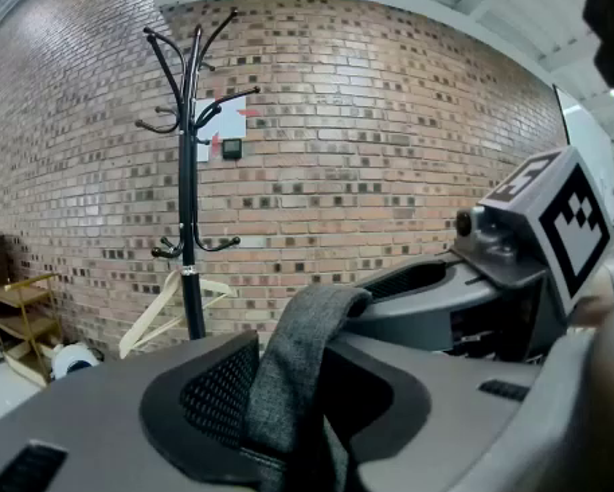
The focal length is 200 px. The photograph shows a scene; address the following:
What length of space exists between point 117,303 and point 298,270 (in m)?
1.030

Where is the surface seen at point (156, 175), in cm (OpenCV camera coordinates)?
(-70.2, -33.0, 76.1)

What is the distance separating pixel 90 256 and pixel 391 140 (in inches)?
67.63

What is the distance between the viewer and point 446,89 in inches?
34.61

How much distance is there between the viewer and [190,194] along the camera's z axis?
1.484 ft

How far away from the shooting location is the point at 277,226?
87.8cm

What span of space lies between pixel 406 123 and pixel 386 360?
1139mm

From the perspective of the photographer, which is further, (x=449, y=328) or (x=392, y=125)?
(x=392, y=125)

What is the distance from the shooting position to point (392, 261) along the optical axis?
97.7 centimetres

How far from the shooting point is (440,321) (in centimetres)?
10.0

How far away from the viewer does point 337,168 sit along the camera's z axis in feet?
2.861

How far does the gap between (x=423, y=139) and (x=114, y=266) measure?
5.753 feet

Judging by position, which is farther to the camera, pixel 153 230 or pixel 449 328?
pixel 153 230

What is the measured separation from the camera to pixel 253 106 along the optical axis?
77.3 centimetres

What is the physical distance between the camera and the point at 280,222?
877mm

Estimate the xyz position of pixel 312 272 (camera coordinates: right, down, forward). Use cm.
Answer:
(2.6, 12.1, 93.2)

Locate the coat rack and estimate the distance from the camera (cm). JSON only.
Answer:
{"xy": [184, 145], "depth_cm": 42.3}
